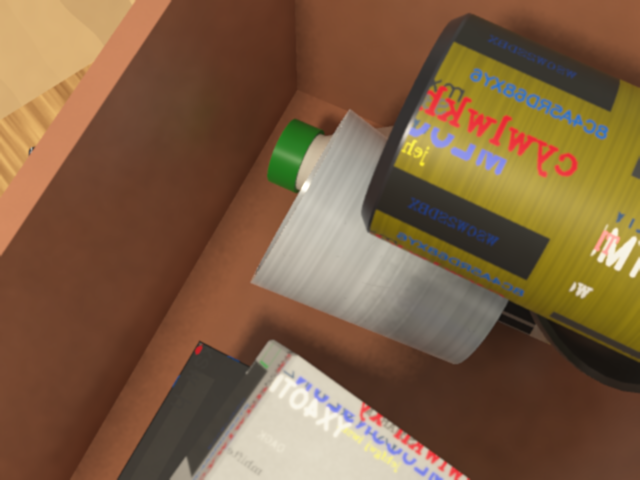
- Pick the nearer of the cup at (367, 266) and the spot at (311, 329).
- The cup at (367, 266).
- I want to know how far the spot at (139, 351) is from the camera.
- 44.5 cm.
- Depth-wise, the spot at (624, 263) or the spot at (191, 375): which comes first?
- The spot at (624, 263).
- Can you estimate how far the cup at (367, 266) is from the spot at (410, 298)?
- 1.9 cm.
